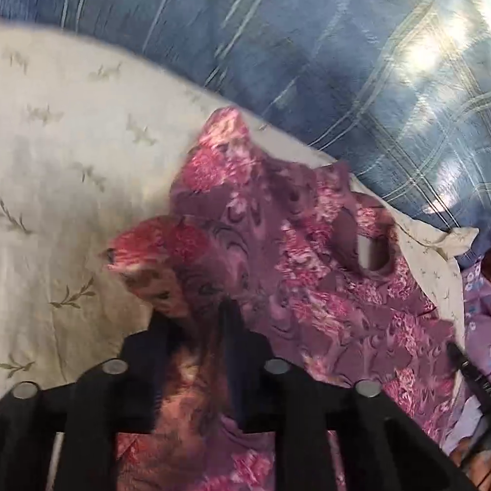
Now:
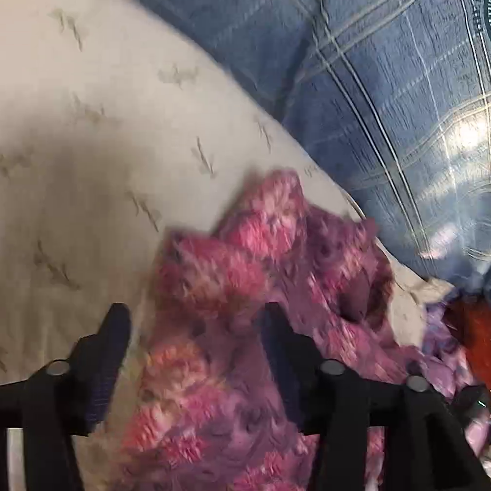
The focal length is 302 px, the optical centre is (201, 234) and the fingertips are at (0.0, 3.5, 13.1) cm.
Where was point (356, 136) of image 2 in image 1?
[303, 89]
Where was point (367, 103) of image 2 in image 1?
[298, 54]
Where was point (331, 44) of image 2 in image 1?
[236, 12]
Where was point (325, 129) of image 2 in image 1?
[269, 90]
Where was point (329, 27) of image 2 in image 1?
out of view
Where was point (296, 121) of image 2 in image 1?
[237, 91]
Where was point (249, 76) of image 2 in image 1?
[181, 66]
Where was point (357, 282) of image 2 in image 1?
[342, 222]
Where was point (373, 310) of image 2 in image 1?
[386, 263]
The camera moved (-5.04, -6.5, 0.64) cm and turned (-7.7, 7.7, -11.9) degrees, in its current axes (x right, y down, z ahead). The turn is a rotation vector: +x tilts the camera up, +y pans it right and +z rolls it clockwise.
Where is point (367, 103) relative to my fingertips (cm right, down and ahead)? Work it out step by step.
Match in image 1: (298, 54)
Lens distortion: too large to triangulate
Depth ~ 21.6 cm
Right of the camera ~ 14.5 cm
Down from the camera ~ -11.4 cm
Offset = (right, down, depth) - fingertips = (14.5, -11.4, 21.6) - (0.0, 3.5, 13.1) = (14.5, -14.9, 8.5) cm
Between the fingers? no
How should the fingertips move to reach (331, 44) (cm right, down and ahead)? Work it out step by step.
Match in image 1: (236, 12)
Lens distortion: too large to triangulate
Depth ~ 17.6 cm
Right of the camera ~ 9.6 cm
Down from the camera ~ -14.1 cm
Offset = (right, down, depth) - fingertips = (9.6, -14.1, 17.6) - (0.0, 3.5, 13.1) = (9.6, -17.6, 4.5) cm
Between the fingers? no
